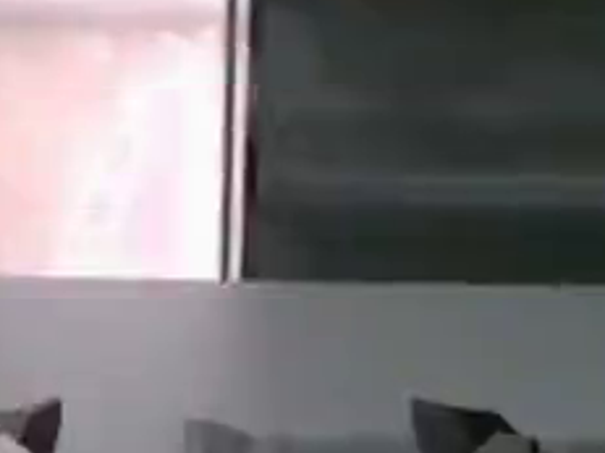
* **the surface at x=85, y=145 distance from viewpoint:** 1.76 m
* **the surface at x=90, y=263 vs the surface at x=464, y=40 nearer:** The surface at x=464, y=40
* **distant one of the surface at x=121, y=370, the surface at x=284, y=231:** The surface at x=284, y=231
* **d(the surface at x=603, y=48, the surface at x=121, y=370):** 1.30 m
